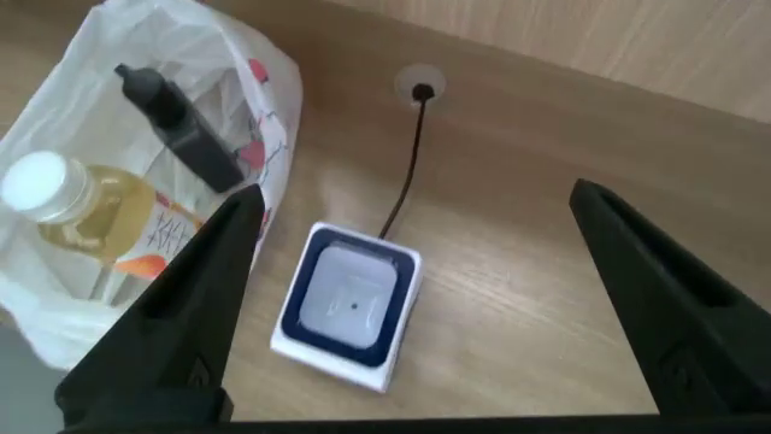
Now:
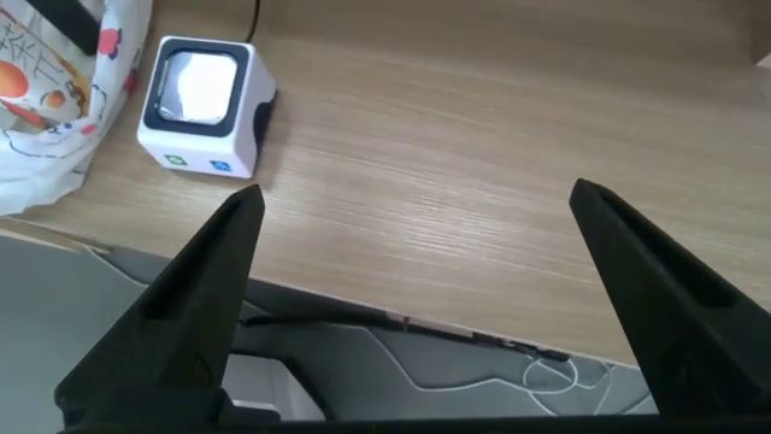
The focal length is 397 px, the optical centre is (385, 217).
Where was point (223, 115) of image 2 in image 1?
[374, 339]
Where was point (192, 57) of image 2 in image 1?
[346, 254]
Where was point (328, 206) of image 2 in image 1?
out of view
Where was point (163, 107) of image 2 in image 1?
[305, 313]
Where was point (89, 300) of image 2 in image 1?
hidden
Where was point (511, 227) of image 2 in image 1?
out of view
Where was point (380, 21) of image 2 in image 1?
[545, 201]
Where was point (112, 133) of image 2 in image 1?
hidden
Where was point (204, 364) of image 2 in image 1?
on the gripper
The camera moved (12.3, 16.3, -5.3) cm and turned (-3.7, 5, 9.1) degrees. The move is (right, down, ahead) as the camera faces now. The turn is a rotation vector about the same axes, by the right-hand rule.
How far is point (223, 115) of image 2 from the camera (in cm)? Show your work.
Same point in image 1: (374, 339)
Lens distortion: small
Without the rotation = (374, 339) rotated by (3.7, -5, -9.1) degrees = (357, 315)
Shift in y = 315 - 115 = 200 px
Pixels from centre = 315 - 217 = 98 px
Depth = (focal length * move down - pixels from centre * move ahead) / shift = (397 * 16.3 - 98 * (-5.3)) / 200 = (6471.1 - (-519.4)) / 200 = 6990.5 / 200 = 35.0 cm
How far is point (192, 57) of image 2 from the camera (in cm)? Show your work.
Same point in image 1: (346, 254)
Lens distortion: small
Without the rotation = (346, 254) rotated by (3.7, -5, -9.1) degrees = (315, 237)
Shift in y = 237 - 57 = 180 px
Pixels from centre = 237 - 217 = 20 px
Depth = (focal length * move down - pixels from centre * move ahead) / shift = (397 * 16.3 - 20 * (-5.3)) / 180 = (6471.1 - (-106)) / 180 = 6577.1 / 180 = 36.5 cm
